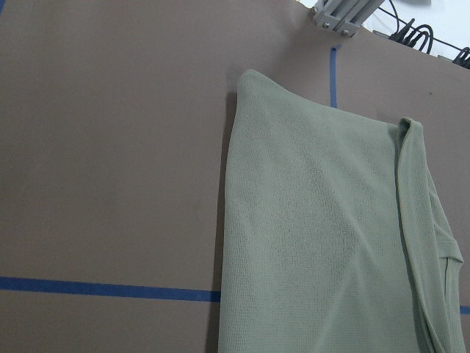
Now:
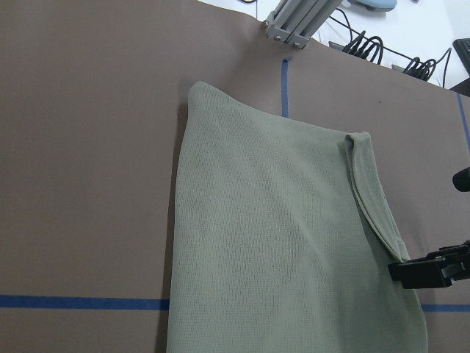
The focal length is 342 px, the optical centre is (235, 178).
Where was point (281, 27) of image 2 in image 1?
[331, 14]
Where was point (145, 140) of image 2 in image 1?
[196, 128]
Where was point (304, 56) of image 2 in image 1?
[353, 44]
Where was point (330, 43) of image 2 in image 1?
[374, 32]
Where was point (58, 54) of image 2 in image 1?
[110, 40]
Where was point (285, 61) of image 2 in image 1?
[333, 49]
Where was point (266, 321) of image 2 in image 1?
[318, 316]
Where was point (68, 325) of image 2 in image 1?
[124, 313]
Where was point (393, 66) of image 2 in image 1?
[439, 56]
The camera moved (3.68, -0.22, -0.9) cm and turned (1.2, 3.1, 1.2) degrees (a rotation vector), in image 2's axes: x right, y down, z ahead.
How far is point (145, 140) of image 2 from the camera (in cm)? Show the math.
Match in image 1: (196, 128)
Lens distortion: small
With the camera's turn undone = (196, 128) rotated by (-1.2, -3.1, -1.2) degrees = (176, 136)
Parallax in x = 176 - 145 = 31 px
Pixels from centre = 176 - 235 = -59 px
Depth = (focal length * move right - pixels from centre * move ahead) / parallax = (342 * 3.68 - (-59) * (-0.9)) / 31 = (1258.56 - 53.1) / 31 = 1205.46 / 31 = 38.9 cm
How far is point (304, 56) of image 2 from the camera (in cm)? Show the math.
Match in image 1: (353, 44)
Lens distortion: small
With the camera's turn undone = (353, 44) rotated by (-1.2, -3.1, -1.2) degrees = (329, 52)
Parallax in x = 329 - 304 = 25 px
Pixels from centre = 329 - 235 = 94 px
Depth = (focal length * move right - pixels from centre * move ahead) / parallax = (342 * 3.68 - 94 * (-0.9)) / 25 = (1258.56 - (-84.6)) / 25 = 1343.16 / 25 = 53.7 cm
